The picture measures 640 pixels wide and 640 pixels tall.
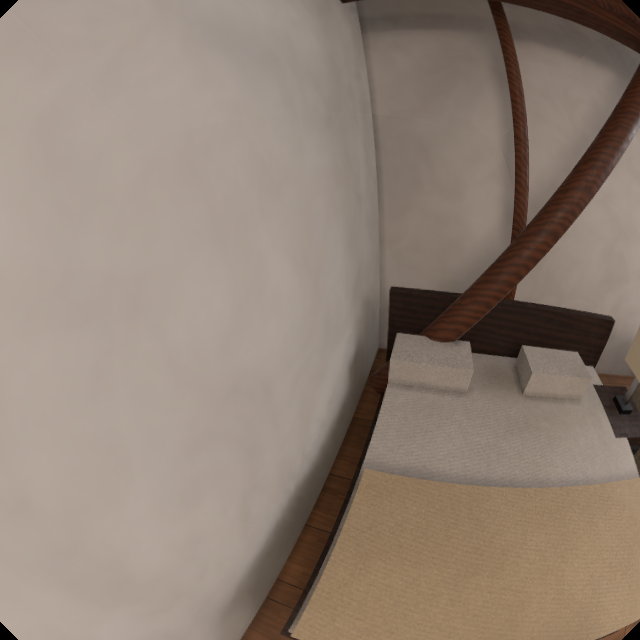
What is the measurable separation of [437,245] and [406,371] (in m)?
1.075

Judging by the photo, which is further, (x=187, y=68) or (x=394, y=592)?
(x=394, y=592)

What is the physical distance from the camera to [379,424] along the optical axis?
45.17 inches

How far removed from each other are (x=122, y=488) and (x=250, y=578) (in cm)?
79.5

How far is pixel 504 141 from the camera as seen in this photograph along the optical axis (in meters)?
1.223

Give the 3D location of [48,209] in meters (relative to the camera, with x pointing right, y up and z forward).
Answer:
(-0.315, 0.128, 0.170)

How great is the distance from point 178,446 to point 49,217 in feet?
1.404

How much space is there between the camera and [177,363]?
1.335ft

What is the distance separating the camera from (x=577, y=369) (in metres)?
0.971

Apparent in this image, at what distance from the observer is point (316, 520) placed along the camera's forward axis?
1155 millimetres

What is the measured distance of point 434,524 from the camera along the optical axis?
0.648 metres

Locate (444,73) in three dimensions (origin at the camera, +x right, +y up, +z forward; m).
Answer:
(0.866, 1.715, 1.123)

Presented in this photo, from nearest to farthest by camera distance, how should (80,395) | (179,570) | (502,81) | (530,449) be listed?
1. (80,395)
2. (179,570)
3. (530,449)
4. (502,81)

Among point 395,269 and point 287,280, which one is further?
point 395,269

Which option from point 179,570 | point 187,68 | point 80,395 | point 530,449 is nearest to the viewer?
point 80,395

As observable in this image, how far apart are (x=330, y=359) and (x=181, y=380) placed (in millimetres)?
814

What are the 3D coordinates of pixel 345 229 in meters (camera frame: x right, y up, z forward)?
(0.118, 0.417, 1.170)

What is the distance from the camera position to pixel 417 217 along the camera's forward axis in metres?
1.779

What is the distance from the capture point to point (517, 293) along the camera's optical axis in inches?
67.40

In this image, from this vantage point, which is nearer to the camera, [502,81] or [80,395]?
[80,395]

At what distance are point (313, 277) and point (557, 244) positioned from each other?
1.940 meters

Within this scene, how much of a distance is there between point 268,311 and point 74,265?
478mm

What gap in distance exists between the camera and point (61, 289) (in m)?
0.209
